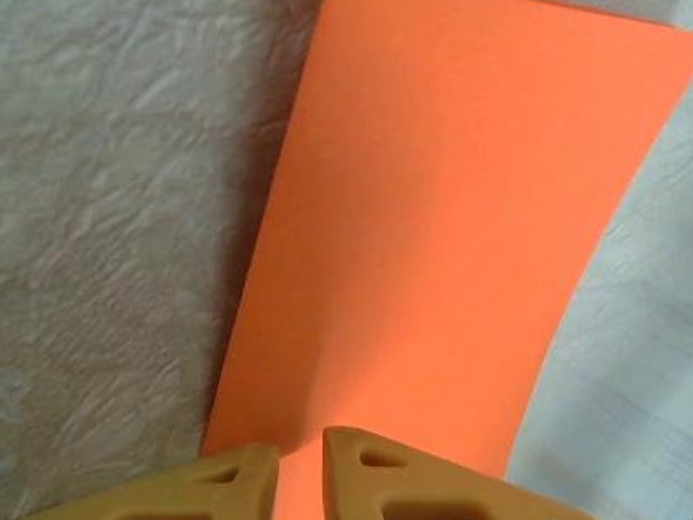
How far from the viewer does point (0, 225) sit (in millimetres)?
51

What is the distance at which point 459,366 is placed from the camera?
122 mm

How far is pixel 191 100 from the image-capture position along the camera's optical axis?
0.059 meters

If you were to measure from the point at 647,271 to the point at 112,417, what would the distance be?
160 mm

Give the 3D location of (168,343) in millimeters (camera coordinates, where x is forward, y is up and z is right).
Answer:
(70, -9, -20)

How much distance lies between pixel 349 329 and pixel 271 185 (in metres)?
0.029

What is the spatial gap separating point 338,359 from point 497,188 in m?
0.036

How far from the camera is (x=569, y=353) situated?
0.554 feet

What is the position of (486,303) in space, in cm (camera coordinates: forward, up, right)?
(11.7, -0.7, 2.4)

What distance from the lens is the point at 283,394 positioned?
88mm

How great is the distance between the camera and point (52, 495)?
6.8cm

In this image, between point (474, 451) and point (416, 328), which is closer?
point (416, 328)

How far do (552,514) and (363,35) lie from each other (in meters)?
0.053

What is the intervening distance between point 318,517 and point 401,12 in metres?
0.080

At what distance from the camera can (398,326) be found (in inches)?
3.94

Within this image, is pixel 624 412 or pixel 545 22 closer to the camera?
pixel 545 22

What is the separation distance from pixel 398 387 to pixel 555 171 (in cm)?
4.5

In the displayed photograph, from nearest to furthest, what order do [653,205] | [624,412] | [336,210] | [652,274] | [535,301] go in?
[336,210] → [535,301] → [653,205] → [652,274] → [624,412]

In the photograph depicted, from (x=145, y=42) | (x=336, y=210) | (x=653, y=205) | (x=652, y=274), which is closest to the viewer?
(x=145, y=42)

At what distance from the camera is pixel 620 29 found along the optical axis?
0.102m

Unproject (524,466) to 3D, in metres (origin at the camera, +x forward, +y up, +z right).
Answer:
(0.185, -0.056, 0.048)

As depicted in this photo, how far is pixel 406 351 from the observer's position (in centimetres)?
10.5

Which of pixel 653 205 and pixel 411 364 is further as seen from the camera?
pixel 653 205
